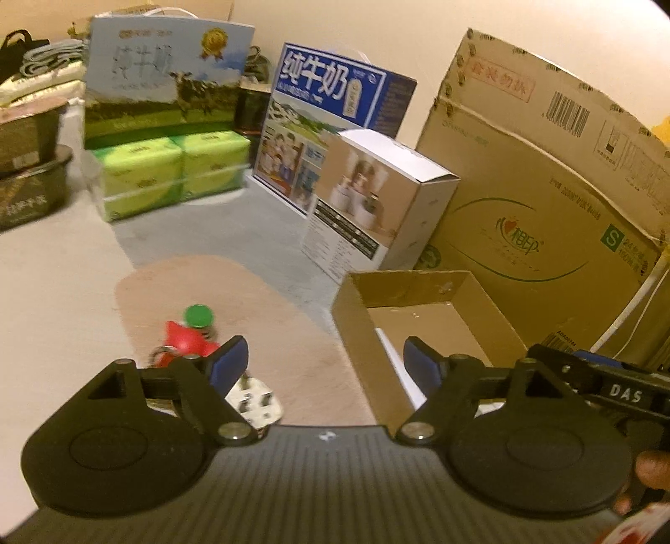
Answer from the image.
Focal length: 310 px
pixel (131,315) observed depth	0.285 m
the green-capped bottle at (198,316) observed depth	0.281 m
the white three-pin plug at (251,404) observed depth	0.241 m
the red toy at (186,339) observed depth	0.248 m
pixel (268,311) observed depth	0.355 m
